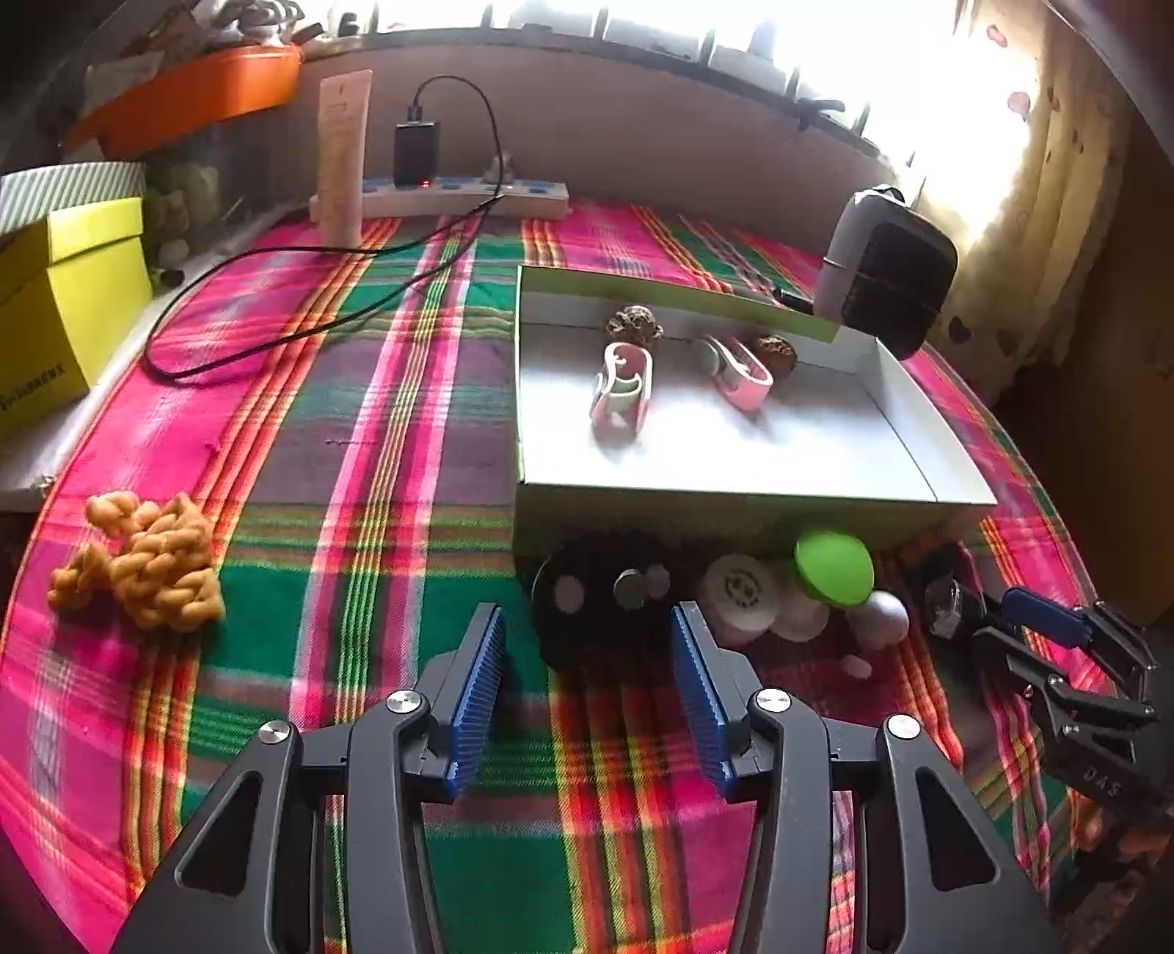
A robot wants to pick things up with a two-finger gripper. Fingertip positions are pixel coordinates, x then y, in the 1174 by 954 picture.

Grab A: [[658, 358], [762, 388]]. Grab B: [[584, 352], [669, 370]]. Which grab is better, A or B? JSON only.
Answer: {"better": "B", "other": "finger_hits_object"}

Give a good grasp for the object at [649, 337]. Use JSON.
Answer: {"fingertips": [[577, 368], [666, 389]]}

